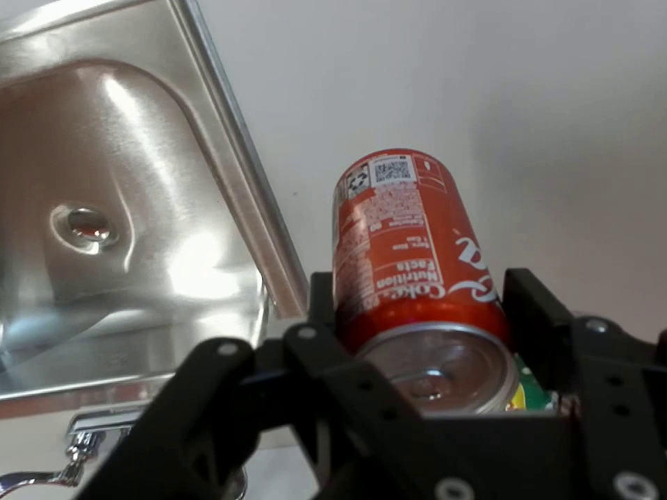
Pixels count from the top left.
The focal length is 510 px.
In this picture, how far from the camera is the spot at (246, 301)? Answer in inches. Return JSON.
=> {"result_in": 19.4}
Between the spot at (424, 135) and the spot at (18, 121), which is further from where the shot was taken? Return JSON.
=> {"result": "spot at (18, 121)"}
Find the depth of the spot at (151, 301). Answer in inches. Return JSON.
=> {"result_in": 20.6}
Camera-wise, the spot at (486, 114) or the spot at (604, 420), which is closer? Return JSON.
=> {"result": "spot at (604, 420)"}
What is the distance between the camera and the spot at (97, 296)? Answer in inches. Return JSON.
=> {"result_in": 21.0}
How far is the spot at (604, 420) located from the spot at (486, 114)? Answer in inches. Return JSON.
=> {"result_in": 9.9}
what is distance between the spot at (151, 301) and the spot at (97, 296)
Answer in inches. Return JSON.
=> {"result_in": 2.4}
